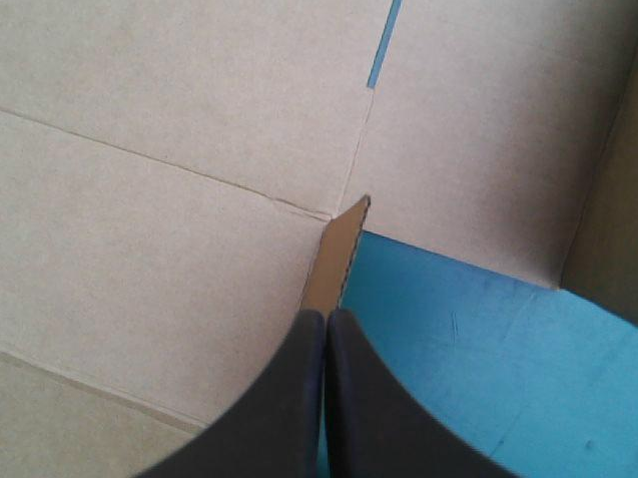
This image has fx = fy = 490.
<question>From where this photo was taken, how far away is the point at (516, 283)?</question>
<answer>Roughly 8.6in.</answer>
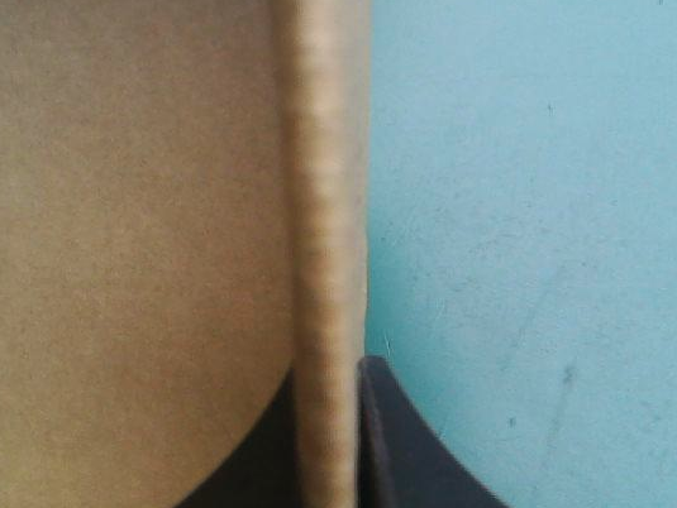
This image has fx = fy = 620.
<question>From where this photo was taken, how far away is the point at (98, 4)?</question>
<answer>Roughly 6.2in.</answer>
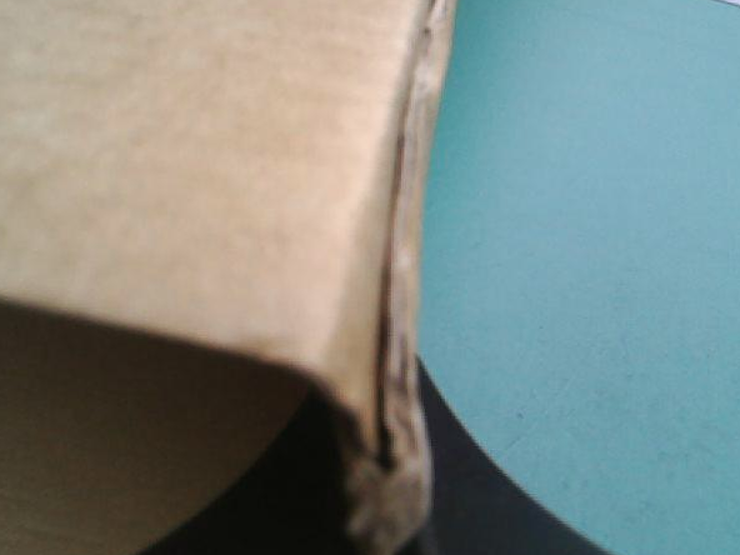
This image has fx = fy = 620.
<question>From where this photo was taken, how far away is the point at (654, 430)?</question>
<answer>Roughly 8.6in.</answer>
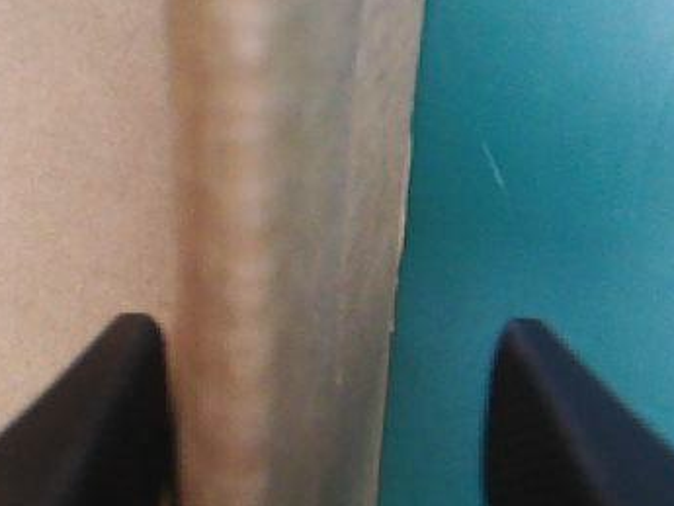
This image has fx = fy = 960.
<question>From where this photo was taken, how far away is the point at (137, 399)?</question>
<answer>Roughly 4.1in.</answer>
